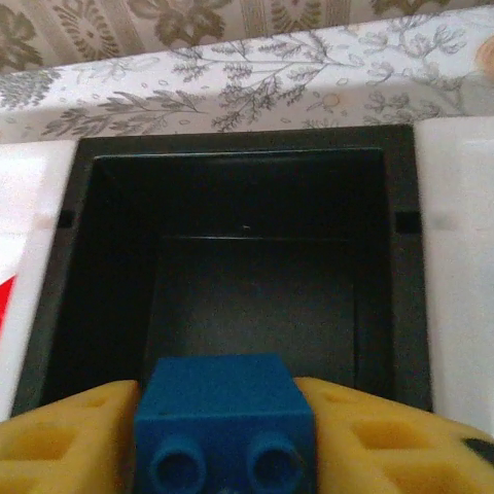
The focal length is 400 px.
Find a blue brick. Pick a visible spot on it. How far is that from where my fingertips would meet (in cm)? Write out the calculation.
Where the fingertips would meet: at (216, 399), depth ≈ 9.3 cm
Blue brick: at (220, 407), depth ≈ 7.3 cm
Ahead = object depth - fingertip depth = 7.3 - 9.3 = -2.0 cm
Right of the fingertips ≈ 0.1 cm
Down from the fingertips ≈ -0.7 cm
Distance = sqrt(ahead^2 + right^2 + down^2) = sqrt((-2.0)^2 + 0.1^2 + (-0.7)^2) = 2.1 cm
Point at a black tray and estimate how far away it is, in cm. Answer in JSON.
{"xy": [238, 140], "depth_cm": 14.1}
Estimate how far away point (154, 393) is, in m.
0.080
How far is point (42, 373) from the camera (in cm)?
12.4
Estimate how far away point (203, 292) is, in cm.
20.0
